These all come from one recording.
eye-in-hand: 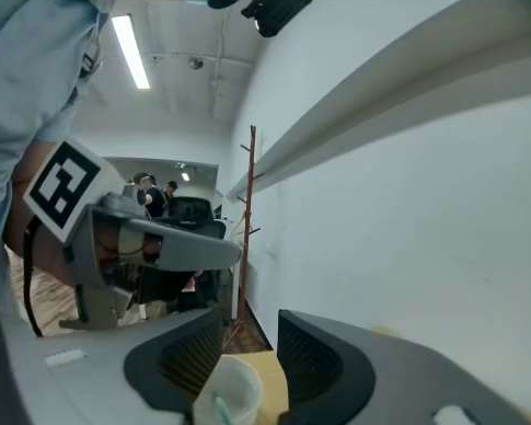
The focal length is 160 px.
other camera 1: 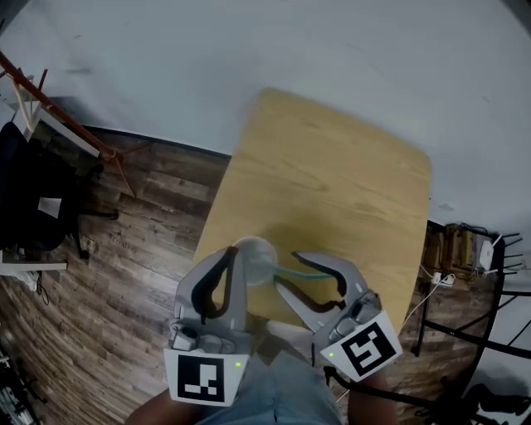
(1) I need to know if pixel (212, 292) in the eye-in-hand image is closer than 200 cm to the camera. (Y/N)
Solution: Y
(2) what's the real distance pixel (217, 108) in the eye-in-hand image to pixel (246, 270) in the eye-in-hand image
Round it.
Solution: 310 cm
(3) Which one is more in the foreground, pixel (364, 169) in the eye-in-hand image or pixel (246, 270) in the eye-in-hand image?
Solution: pixel (364, 169) in the eye-in-hand image
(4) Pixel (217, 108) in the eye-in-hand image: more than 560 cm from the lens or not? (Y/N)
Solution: N
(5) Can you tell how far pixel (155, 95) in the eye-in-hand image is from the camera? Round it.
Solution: 275 cm
